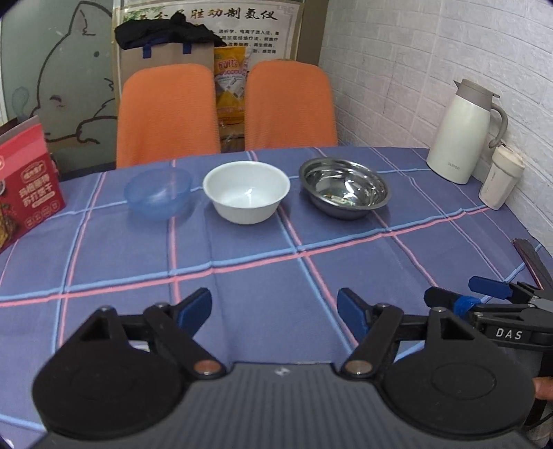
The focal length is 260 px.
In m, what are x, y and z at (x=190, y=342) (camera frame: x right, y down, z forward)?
(-0.030, 0.035, 0.071)

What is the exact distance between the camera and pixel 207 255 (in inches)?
11.44

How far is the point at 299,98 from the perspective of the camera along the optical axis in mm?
874

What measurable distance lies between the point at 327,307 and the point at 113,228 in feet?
0.98

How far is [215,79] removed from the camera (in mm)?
1007

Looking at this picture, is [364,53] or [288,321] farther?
[364,53]

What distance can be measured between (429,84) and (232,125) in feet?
2.85

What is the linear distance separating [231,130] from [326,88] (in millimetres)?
470

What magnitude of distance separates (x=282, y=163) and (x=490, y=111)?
0.56 m

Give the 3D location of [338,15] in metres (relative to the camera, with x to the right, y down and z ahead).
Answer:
(0.258, -1.036, 0.905)

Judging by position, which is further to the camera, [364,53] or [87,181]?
[364,53]

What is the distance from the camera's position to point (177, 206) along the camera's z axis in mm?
313

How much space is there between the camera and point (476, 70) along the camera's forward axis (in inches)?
17.63

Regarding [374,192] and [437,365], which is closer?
[437,365]

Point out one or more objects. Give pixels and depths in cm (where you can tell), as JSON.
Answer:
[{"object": "blue bowl", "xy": [158, 199]}, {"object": "checked tablecloth", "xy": [263, 276], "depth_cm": 27.9}]

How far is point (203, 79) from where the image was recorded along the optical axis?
704 millimetres

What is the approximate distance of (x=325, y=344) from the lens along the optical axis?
0.23 m

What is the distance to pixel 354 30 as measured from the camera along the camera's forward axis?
2.799 feet
